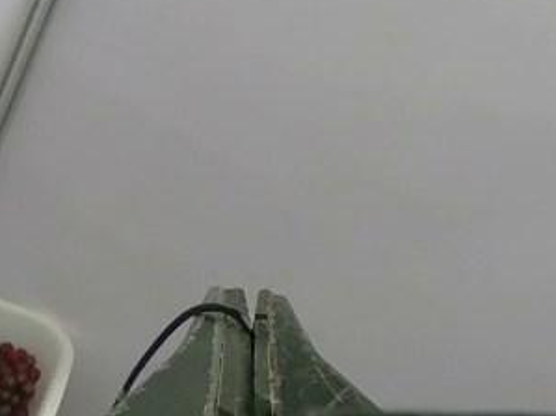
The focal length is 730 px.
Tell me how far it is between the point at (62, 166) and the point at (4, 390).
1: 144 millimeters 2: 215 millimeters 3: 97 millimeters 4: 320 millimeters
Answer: 4
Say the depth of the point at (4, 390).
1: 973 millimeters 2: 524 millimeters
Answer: 1
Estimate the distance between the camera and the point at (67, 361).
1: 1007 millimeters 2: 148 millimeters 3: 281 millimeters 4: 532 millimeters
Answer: 1
